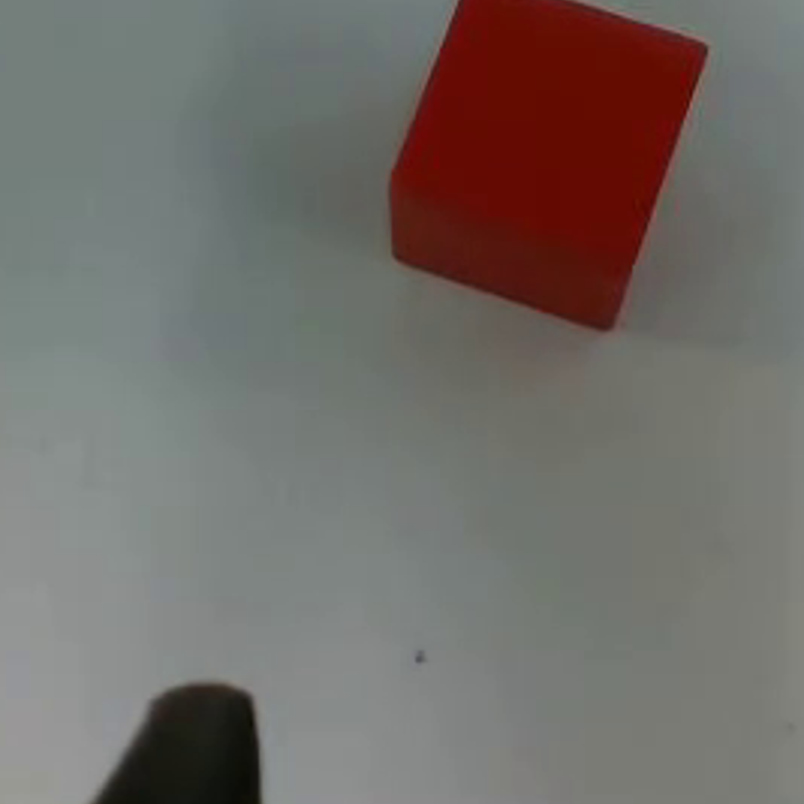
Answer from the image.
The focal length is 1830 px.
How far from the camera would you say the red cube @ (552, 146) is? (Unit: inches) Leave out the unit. 13.5
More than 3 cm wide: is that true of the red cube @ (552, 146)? Yes
